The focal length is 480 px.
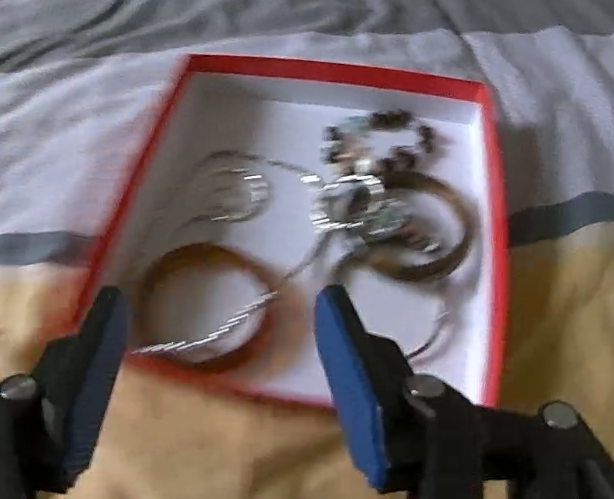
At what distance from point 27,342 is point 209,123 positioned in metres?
0.187

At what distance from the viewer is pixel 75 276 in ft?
0.819

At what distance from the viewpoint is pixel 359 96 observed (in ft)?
1.005

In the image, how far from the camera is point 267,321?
9.69 inches

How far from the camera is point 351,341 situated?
99 mm

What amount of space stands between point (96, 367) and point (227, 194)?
0.207 meters

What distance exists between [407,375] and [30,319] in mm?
220

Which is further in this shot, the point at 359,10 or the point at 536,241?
the point at 359,10

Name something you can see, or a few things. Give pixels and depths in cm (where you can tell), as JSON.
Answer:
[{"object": "amber bangle", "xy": [201, 316]}, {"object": "dark bead bracelet", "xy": [374, 134]}, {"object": "bed", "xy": [73, 23], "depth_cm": 38.4}, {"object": "red-rimmed tray", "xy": [496, 239], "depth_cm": 23.6}]

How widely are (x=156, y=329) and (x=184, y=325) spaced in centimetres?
1.5

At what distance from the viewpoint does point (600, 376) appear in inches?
8.64

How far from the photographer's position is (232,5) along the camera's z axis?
39.0 centimetres

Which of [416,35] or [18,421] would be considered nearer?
[18,421]

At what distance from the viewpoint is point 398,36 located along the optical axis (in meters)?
0.357

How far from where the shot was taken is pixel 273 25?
0.369m

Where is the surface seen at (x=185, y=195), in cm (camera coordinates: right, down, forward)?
(-7.5, -3.3, 28.4)

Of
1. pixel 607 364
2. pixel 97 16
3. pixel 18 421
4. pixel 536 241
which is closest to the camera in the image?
pixel 18 421

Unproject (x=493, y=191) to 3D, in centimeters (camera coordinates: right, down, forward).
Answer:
(10.5, -2.9, 24.9)
